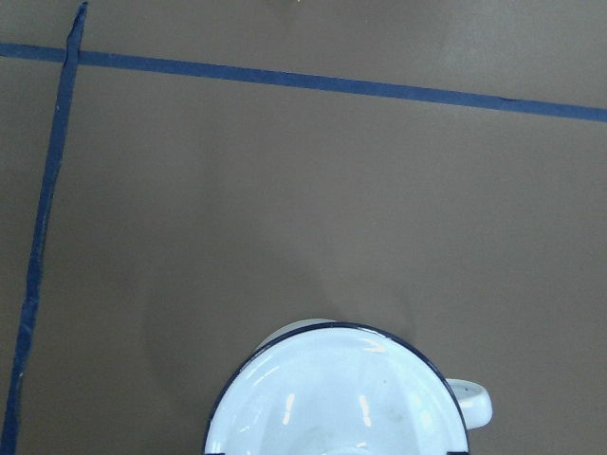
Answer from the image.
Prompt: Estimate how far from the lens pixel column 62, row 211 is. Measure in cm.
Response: roughly 28.2 cm

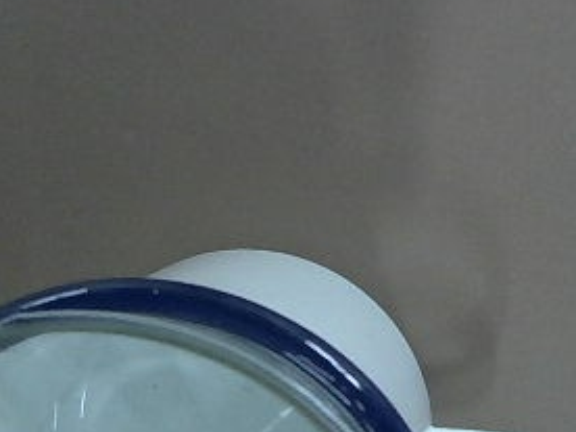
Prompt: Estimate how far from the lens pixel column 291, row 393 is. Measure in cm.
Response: roughly 18.1 cm

